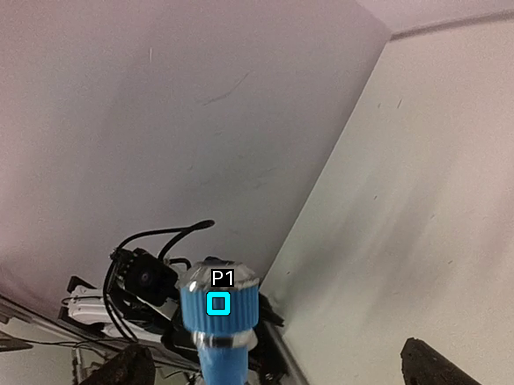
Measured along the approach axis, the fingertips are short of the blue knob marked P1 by 1.2 in.
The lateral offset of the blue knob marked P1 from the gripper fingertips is 1.0 in left.
